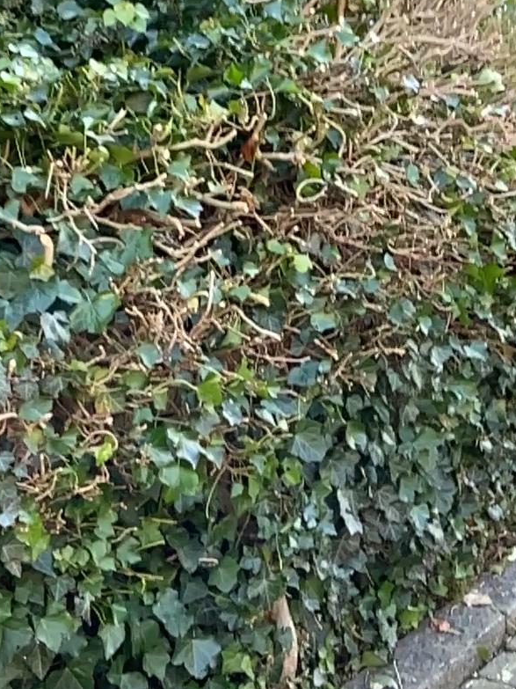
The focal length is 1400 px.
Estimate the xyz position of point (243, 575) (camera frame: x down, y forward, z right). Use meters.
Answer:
(0.46, 2.85, -0.03)

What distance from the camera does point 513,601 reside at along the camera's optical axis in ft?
11.7

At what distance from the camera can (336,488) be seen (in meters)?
3.09

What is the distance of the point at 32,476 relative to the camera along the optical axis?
231 centimetres

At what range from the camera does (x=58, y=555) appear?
7.92ft

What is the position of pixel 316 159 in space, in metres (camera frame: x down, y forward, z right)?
(-0.40, 3.04, 0.13)

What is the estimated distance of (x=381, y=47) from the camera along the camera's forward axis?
135 inches

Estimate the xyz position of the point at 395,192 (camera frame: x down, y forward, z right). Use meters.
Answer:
(-0.35, 3.19, 0.31)

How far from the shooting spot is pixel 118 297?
2.45m

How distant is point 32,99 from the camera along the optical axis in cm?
249

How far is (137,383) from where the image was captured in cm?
248

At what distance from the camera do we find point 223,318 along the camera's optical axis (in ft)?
8.92
